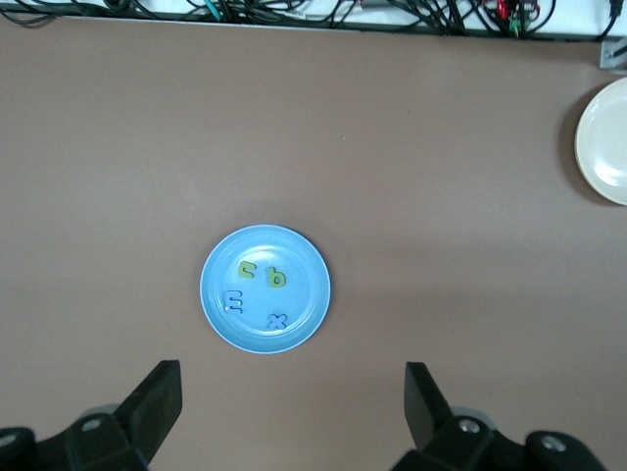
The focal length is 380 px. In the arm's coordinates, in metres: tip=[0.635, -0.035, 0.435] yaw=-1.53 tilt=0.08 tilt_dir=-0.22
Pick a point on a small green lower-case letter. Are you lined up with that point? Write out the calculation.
Small green lower-case letter: pixel (275, 277)
Going straight down, the gripper lands at: (305, 276)
Offset right in the image ~ -0.046 m
Offset up in the image ~ 0.000 m
Image right, in the arm's axes = (cos(yaw), sin(yaw)) = (cos(-1.53), sin(-1.53)) = (0.041, -0.999)
Image up, in the arm's axes = (-sin(yaw), cos(yaw)) = (0.999, 0.041)
Move = offset right * image right + offset up * image up = -0.046 * (0.041, -0.999) + 0.000 * (0.999, 0.041) = (-0.002, 0.046) m
New position = tip + move = (0.635, -0.035) + (-0.002, 0.046) = (0.633, 0.011) m
Length of the move = sqrt((-0.002)**2 + 0.046**2) = 0.046 m
Lined up (within 0.02 m)? 0.046 >= 0.02, so no
